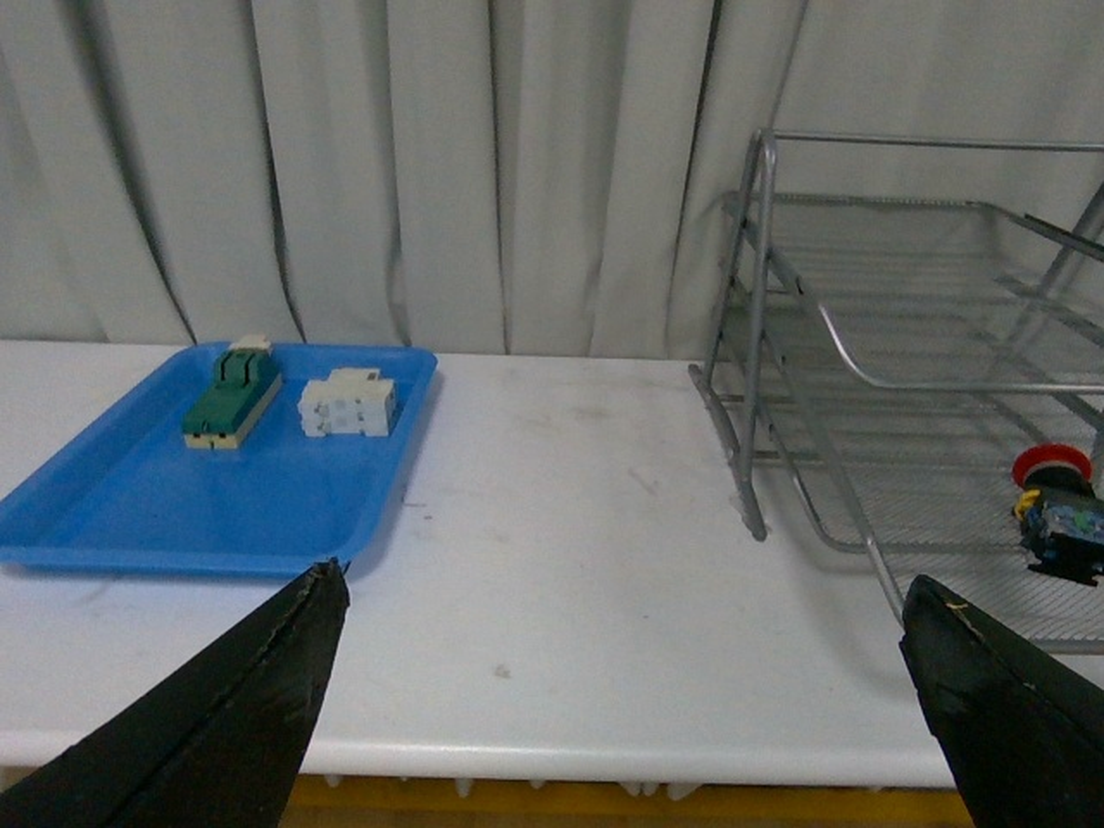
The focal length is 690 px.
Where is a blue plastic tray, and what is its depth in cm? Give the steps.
Pixel: (125, 501)
Endpoints: (56, 456), (401, 462)
Span in pixels = sqrt((401 - 56)^2 + (462 - 456)^2) = 345 px
True span: about 27.1 cm
Distance from the camera = focal length * true span / span in pixels = 690 * 27.1 / 345 = 54.2 cm
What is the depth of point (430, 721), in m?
0.38
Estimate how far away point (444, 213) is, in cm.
67.4
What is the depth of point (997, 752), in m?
0.08
